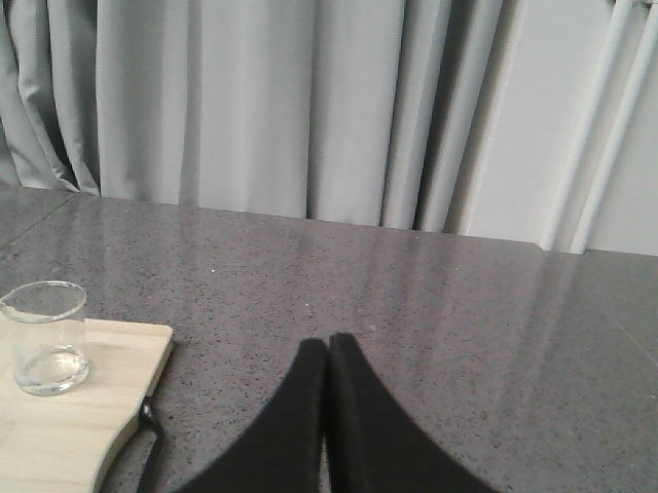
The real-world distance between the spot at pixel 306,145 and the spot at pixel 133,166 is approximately 10 inches.
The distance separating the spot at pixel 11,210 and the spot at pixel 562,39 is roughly 28 inches.
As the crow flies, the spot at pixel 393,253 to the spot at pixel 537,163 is 10 inches.
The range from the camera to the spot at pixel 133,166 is 28 inches.
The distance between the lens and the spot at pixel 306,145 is 28 inches.
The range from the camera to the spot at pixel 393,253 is 26 inches.
